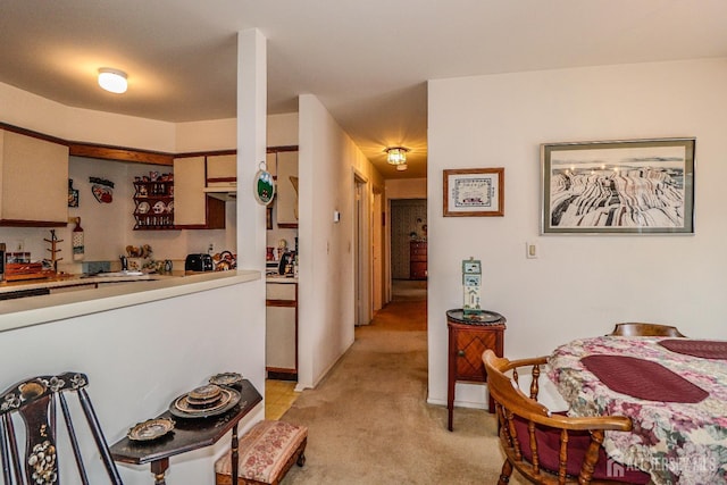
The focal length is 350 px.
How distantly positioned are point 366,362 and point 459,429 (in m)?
1.45

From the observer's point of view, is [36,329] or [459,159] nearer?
[36,329]

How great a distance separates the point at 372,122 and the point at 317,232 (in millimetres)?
1444

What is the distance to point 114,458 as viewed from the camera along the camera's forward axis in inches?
41.4

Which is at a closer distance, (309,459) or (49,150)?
(309,459)

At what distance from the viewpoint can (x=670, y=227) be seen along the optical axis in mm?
2436

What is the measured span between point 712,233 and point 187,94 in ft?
13.8

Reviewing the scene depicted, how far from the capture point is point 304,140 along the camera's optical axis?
3090mm

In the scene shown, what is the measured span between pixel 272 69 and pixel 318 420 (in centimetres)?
258

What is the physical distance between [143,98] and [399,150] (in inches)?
114

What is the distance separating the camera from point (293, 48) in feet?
7.64

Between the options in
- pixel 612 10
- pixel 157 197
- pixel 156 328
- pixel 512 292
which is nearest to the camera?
pixel 156 328

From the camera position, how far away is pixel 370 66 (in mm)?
2570

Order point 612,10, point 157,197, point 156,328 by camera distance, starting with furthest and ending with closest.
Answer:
1. point 157,197
2. point 612,10
3. point 156,328

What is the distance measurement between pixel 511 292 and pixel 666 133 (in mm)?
1520

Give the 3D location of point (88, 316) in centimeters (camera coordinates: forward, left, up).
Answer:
(115, 89, -24)

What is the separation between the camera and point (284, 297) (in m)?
3.19

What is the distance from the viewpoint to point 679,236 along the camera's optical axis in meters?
2.44

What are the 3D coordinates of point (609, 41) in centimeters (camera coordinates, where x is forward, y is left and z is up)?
(221, -154, 126)

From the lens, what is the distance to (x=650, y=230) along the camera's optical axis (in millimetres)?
2459

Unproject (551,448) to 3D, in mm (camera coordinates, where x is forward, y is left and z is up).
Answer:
(1312, -697, -762)

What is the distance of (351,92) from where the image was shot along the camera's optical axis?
3049 millimetres

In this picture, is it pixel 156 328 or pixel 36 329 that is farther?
pixel 156 328
